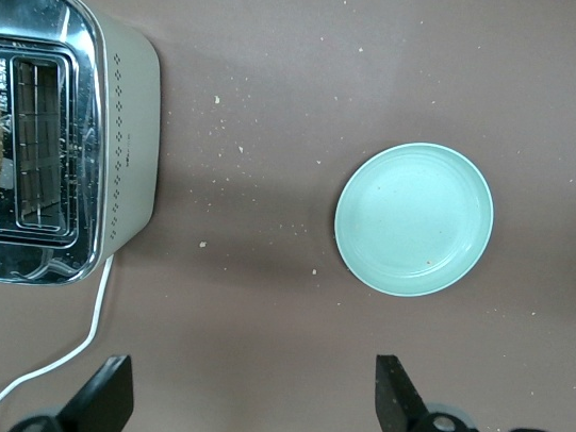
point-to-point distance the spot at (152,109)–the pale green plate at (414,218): 34.5 cm
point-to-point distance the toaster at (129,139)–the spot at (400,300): 40.0 cm
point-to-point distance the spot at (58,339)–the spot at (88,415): 53.3 cm
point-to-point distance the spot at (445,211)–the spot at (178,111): 35.8 cm
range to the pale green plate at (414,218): 53.3 cm
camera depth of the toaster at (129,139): 38.6 cm
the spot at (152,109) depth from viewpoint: 45.3 cm
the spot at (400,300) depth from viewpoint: 56.6 cm
